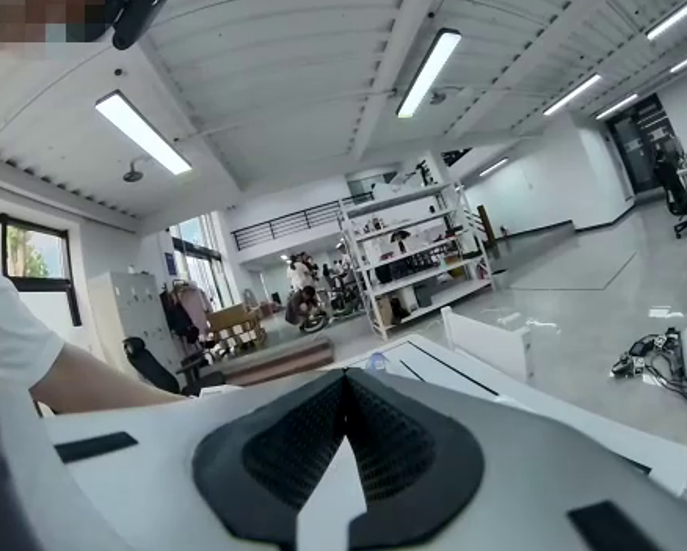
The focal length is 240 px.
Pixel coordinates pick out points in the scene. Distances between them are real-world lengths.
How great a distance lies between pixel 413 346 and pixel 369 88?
2.760 m

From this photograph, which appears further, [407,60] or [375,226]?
[375,226]

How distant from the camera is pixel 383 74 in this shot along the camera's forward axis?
1935 mm

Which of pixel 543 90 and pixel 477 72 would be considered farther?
pixel 543 90

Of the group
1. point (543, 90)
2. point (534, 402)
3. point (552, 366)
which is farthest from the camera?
point (543, 90)

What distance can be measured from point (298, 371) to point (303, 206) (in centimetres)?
325.3

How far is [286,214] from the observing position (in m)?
4.759

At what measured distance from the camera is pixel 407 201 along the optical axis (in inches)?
146.06

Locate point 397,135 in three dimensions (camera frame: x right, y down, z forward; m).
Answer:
(0.906, -2.323, 3.513)

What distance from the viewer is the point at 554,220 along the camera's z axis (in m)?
4.113

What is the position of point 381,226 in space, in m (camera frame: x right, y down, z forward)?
(0.554, -0.696, 3.329)

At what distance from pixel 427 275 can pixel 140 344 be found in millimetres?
3555

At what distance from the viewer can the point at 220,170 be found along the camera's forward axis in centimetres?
260.3

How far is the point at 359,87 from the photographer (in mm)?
2154

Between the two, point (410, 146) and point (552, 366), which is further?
point (410, 146)

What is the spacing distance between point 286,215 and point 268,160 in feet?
5.523

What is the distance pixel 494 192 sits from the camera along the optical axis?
488.6cm

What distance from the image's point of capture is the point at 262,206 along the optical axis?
4.705m

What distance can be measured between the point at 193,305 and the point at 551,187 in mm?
7695

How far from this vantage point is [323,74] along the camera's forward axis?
1838 mm

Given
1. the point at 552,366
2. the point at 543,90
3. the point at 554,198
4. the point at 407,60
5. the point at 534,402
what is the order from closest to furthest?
the point at 534,402
the point at 552,366
the point at 407,60
the point at 543,90
the point at 554,198

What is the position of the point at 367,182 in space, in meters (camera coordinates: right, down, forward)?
(0.529, -2.007, 4.890)

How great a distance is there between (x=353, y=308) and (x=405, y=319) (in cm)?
136.4
